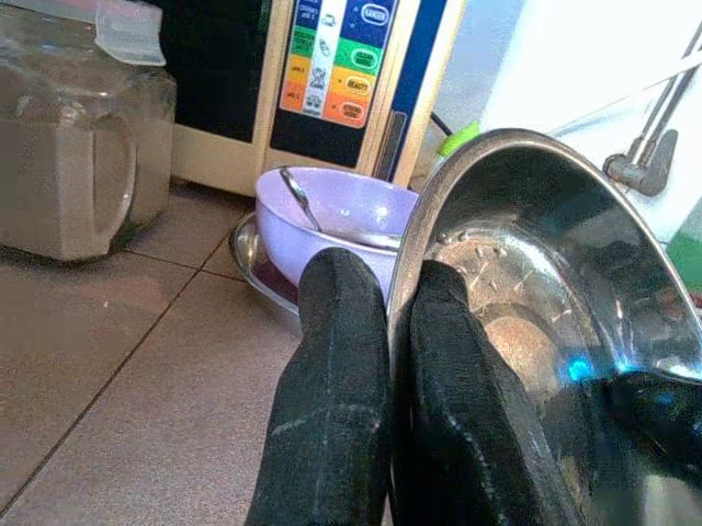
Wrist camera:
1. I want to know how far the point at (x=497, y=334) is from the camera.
Roughly 154 mm.
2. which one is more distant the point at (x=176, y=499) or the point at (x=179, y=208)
The point at (x=179, y=208).
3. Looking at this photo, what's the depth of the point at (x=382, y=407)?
Roughly 58 mm.
